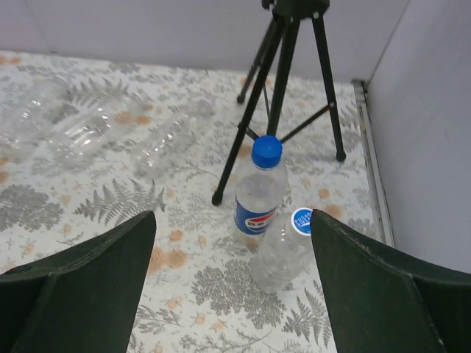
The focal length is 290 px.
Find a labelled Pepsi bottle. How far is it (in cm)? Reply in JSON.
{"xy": [262, 176], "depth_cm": 30.2}
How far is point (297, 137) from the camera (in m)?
0.60
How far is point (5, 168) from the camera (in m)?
0.54
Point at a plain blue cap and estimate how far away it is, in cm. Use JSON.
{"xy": [267, 150], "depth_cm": 28.2}
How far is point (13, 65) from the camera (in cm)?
69.0
